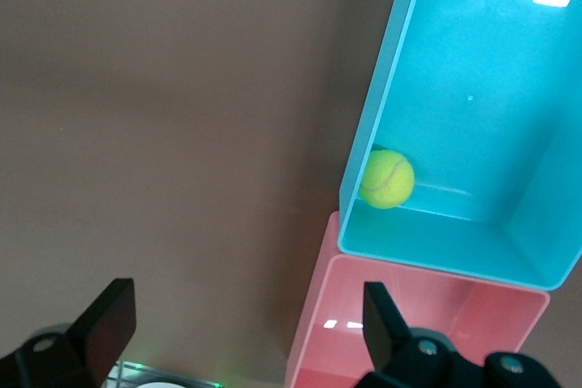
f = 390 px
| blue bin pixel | (476, 37) |
